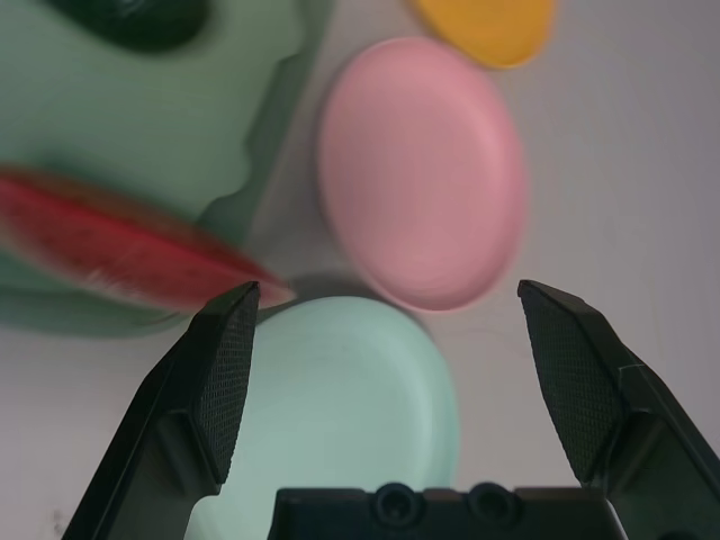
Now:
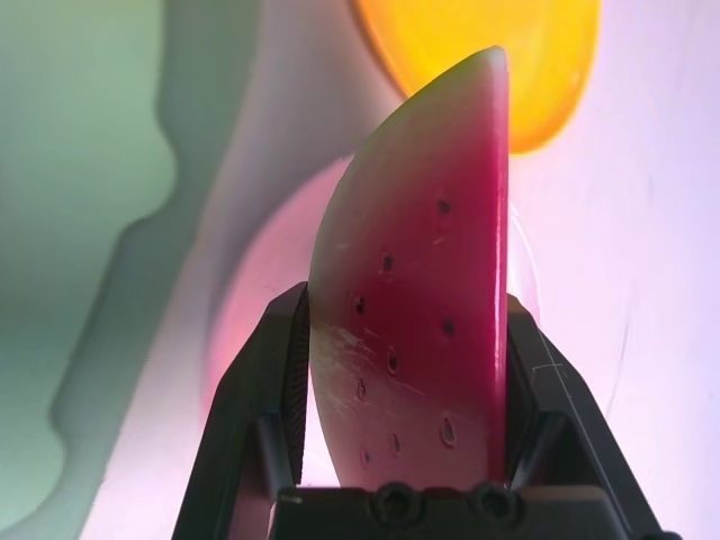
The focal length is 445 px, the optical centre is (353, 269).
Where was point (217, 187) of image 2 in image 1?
[321, 42]
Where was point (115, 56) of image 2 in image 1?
out of view
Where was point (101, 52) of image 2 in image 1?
out of view
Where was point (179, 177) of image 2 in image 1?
[302, 32]
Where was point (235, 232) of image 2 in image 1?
[331, 70]
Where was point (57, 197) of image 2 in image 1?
[245, 30]
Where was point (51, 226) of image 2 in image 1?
[242, 44]
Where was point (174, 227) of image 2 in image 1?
[299, 59]
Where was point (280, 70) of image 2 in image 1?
out of view
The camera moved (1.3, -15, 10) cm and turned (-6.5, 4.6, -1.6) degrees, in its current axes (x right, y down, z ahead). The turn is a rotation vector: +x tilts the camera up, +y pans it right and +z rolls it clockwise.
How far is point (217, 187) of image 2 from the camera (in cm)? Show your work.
Same point in image 1: (321, 42)
Lens distortion: small
Corrected for the turn = (321, 42) rotated by (6.5, -4.6, 1.6) degrees = (289, -30)
Parallax in y = -30 − 187 = -217 px
Pixels from centre = -30 − 269 = -299 px
Depth = (focal length × move down − pixels from centre × move ahead) / parallax = (445 × (-15) − (-299) × 10) / (-217) = (-6675 − (-2990)) / (-217) = -3685 / (-217) = 17.0 cm
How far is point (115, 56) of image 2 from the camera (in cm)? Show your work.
Same point in image 1: out of view, so can't triangulate
Estimated depth ≈ 14.3 cm
